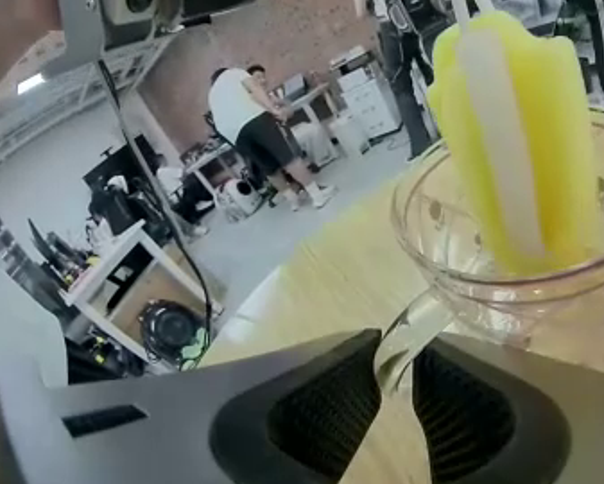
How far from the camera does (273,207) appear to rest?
2888 millimetres

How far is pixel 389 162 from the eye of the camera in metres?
2.058

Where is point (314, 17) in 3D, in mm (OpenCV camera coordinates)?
(-46, -2352, 2374)

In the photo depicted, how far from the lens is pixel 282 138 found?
6.672ft

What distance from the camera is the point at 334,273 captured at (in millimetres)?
235

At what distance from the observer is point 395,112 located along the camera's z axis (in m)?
2.392

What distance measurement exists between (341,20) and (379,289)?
10.173 ft

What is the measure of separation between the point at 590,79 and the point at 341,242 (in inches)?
88.27

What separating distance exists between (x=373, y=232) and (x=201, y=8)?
0.206 m

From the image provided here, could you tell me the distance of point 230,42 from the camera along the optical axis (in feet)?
10.032

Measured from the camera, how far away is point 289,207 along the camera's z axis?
8.650 feet

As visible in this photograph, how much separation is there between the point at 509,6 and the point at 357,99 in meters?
1.580

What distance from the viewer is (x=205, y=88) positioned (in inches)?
146.83

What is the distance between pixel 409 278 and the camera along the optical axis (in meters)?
0.183

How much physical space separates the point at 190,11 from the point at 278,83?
349.5 centimetres

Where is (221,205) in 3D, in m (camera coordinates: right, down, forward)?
(-0.899, -0.387, 3.134)

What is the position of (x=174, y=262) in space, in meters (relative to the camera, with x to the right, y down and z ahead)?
(-0.824, 0.143, 1.836)
